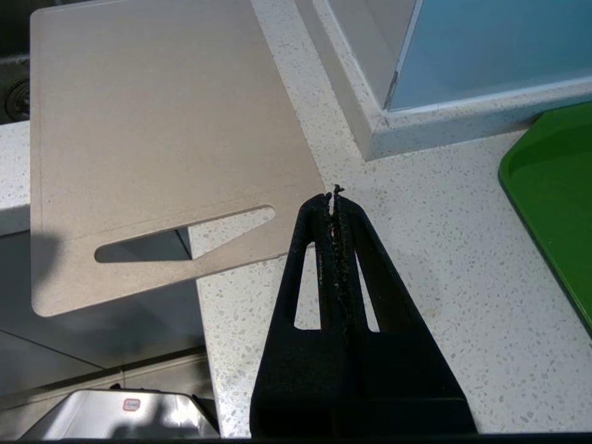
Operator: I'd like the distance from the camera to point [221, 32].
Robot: Estimated at 44.8 cm.
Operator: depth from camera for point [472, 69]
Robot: Estimated at 32.0 cm.
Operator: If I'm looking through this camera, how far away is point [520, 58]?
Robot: 32.4 cm or so.
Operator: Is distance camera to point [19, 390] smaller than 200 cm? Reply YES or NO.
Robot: YES
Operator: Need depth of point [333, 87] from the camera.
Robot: The camera is 40.5 cm from point [333, 87].
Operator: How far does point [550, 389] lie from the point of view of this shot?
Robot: It's 27.9 cm away.
